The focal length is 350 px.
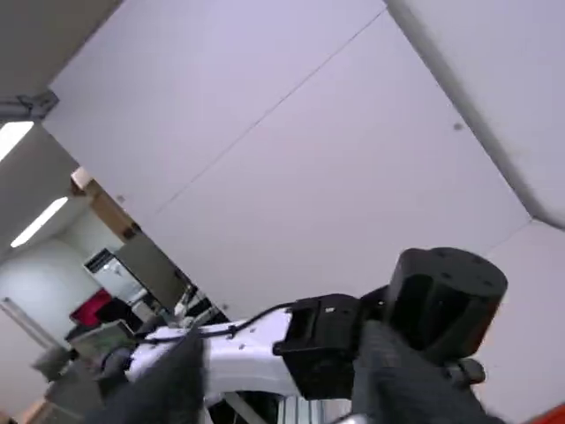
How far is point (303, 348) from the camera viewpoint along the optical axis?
269 mm

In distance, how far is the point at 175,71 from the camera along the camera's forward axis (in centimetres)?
76.4

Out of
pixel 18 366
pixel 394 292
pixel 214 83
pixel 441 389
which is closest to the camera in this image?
pixel 441 389

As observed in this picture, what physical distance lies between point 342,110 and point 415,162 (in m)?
0.208

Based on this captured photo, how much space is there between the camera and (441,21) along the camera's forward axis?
63.7cm

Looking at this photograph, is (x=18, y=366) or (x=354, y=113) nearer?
(x=354, y=113)

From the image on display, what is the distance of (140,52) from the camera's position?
755 mm

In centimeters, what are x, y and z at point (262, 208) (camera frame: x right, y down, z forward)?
(-5.1, -1.7, 84.6)

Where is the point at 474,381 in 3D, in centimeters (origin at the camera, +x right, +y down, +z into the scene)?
(13.7, 11.9, 24.7)

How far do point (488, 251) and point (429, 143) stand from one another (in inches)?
12.27

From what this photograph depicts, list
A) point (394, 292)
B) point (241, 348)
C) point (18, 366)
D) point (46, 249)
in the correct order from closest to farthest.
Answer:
point (394, 292) → point (241, 348) → point (18, 366) → point (46, 249)

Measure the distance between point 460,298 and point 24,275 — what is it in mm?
4855

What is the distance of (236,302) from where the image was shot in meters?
0.922

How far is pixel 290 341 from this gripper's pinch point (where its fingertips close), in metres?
0.201

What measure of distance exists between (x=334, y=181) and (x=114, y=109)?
537 millimetres

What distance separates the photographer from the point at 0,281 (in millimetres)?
3719

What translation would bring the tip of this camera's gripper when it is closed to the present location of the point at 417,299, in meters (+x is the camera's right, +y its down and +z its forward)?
(0.092, 0.023, 0.145)

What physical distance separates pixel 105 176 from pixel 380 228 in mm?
684

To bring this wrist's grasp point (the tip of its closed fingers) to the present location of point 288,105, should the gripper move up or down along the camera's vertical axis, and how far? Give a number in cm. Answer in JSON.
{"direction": "up", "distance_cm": 28.2}

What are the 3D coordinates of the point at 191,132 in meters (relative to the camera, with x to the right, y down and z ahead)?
(-0.214, -0.194, 0.801)

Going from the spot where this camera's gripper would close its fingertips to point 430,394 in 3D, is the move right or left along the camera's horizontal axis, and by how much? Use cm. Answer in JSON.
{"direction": "right", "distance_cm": 2.4}

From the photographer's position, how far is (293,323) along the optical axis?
303 mm

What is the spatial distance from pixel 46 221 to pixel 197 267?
427.4 centimetres

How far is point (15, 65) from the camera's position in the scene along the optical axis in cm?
68.3

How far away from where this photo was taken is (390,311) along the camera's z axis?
0.256m

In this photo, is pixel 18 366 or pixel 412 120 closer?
pixel 412 120

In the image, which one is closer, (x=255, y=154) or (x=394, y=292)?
(x=394, y=292)
